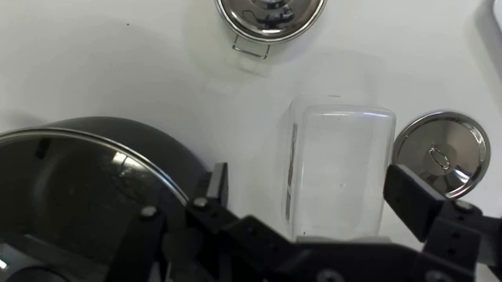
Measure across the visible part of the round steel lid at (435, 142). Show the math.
Physical span ≈ 9.8 cm
Edge pixels: (408, 125), (484, 173)
Apparent span = √((484 − 408)² + (173 − 125)²) = 90 px
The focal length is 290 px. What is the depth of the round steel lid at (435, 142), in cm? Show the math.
Distance = focal length × physical span / apparent span = 290 × 9.8 / 90 = 31.6 cm
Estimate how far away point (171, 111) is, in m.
0.312
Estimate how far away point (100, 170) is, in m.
0.312
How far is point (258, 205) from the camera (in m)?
0.329
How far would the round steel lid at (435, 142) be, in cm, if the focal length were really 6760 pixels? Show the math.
Distance = focal length × physical span / apparent span = 6760 × 9.8 / 90 = 736.1 cm
